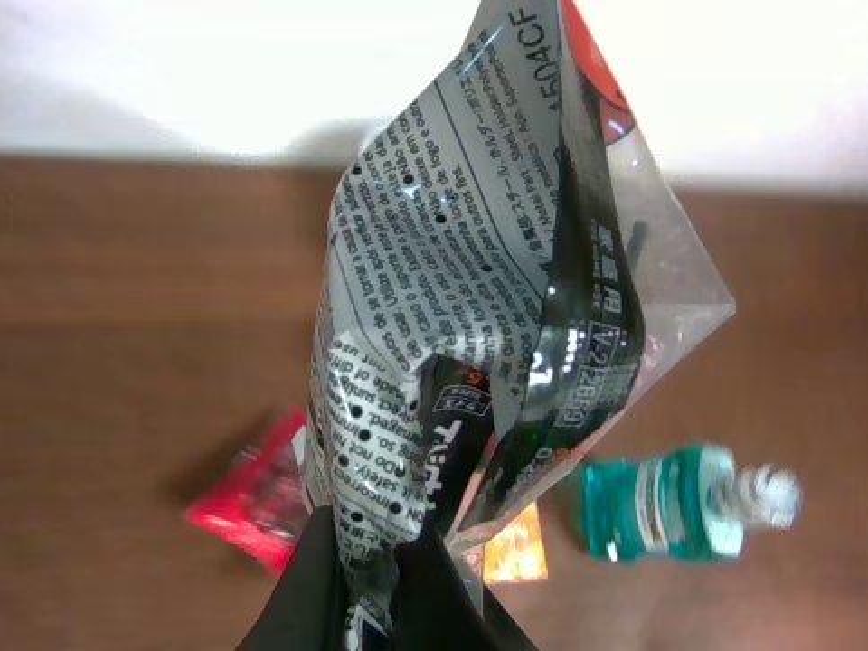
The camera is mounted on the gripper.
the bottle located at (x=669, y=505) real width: 3 inches
